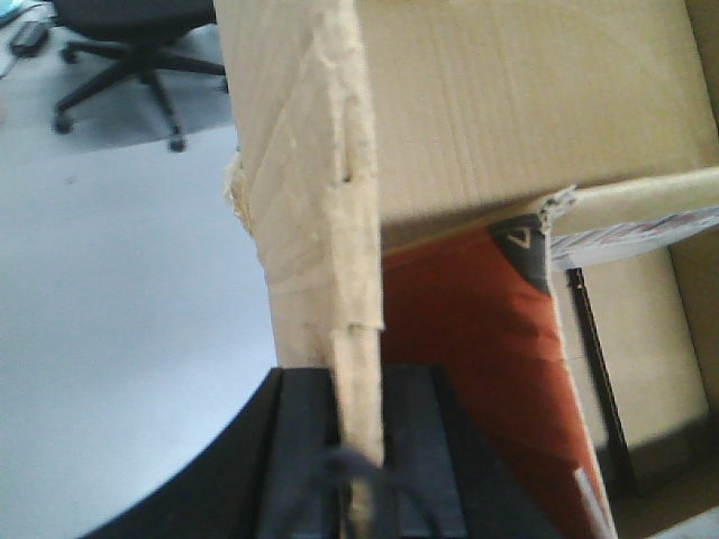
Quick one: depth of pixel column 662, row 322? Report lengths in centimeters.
34.0 centimeters
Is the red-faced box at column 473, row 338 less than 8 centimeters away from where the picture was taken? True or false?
false
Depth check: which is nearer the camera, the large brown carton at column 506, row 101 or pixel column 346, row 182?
pixel column 346, row 182
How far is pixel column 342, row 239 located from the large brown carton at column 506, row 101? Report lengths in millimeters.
245 millimeters
